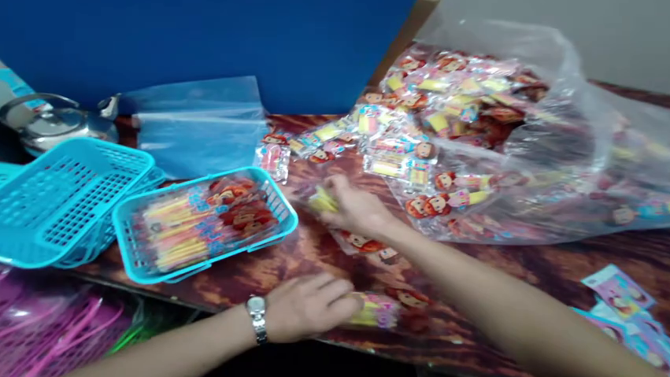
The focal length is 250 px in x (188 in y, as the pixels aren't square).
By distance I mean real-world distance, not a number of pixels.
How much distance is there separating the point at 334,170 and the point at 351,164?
1.65 inches

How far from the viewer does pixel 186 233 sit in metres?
0.27

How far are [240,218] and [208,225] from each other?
0.04 m

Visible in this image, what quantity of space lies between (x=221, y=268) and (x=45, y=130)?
0.38 metres

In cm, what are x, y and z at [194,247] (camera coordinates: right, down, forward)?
(-16.0, 9.0, 26.8)

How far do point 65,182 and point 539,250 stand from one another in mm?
812

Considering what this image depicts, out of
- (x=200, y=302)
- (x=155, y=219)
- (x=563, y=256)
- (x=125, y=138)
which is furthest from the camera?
(x=563, y=256)

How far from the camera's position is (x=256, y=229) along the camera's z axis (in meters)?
0.30

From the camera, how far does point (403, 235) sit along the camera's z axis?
30.9cm

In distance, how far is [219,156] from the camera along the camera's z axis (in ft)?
1.44

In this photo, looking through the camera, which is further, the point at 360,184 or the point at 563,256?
the point at 563,256

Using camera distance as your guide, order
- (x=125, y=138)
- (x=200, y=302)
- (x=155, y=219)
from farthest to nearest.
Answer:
(x=125, y=138)
(x=200, y=302)
(x=155, y=219)

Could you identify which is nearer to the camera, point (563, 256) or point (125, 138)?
point (125, 138)

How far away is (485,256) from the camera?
1.633ft

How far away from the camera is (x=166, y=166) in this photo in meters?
0.39

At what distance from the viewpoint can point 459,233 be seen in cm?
50.3

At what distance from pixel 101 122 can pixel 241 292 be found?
43.8cm

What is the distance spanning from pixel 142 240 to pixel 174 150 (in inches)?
9.82

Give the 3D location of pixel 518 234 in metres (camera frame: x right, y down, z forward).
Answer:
(0.309, 0.101, 0.512)

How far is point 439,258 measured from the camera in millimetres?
284

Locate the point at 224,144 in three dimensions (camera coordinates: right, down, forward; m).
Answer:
(-0.221, -0.118, 0.461)

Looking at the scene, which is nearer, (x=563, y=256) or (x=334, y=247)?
(x=334, y=247)

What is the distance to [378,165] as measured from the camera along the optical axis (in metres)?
0.53
